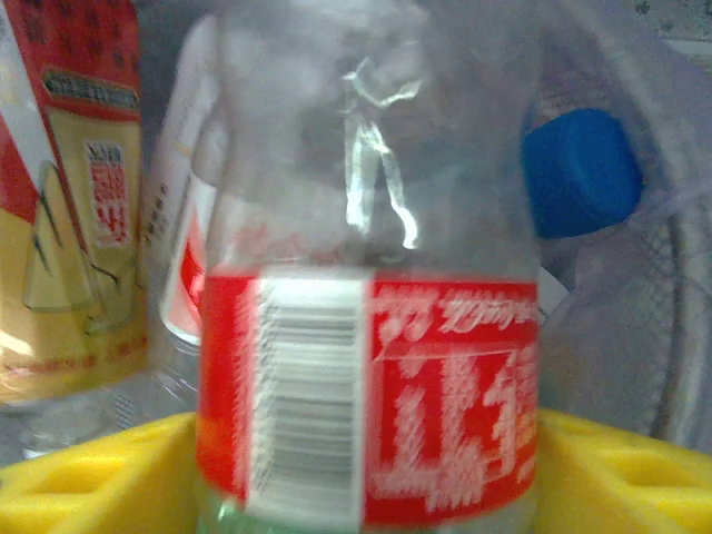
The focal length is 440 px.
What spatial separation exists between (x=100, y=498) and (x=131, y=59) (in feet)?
0.48

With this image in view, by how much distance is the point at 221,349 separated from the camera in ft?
0.24

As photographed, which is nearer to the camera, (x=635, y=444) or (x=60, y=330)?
(x=635, y=444)

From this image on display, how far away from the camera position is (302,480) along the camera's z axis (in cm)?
6.4

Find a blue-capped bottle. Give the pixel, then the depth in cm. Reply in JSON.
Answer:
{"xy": [579, 171], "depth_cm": 10.1}

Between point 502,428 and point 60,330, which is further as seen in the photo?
point 60,330

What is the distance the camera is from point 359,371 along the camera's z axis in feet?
0.21

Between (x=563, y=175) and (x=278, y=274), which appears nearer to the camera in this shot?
(x=278, y=274)

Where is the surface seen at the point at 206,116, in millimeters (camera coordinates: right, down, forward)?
(-57, -57, 162)

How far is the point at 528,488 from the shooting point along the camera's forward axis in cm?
7.4

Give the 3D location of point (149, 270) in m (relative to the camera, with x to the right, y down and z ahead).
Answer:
(-0.079, 0.001, 0.165)

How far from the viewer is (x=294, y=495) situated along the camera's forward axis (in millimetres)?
64

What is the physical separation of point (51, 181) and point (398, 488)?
0.13 m

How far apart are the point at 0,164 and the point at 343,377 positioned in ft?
0.40

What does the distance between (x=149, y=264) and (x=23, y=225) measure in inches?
1.72

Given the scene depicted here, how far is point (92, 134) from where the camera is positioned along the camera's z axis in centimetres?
13.9

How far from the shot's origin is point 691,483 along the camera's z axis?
63mm

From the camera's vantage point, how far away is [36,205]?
129 mm
